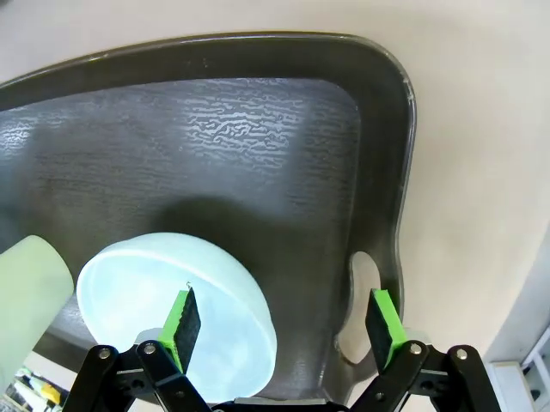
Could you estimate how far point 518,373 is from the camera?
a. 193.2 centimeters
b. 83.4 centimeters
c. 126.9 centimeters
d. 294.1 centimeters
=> c. 126.9 centimeters
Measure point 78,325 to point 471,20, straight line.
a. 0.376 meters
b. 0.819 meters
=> a. 0.376 meters
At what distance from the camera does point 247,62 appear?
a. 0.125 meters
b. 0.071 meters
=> a. 0.125 meters
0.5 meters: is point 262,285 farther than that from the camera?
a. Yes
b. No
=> b. No
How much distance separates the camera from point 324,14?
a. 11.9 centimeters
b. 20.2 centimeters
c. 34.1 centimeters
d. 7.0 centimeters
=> a. 11.9 centimeters
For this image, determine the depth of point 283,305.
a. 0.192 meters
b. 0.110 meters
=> a. 0.192 meters
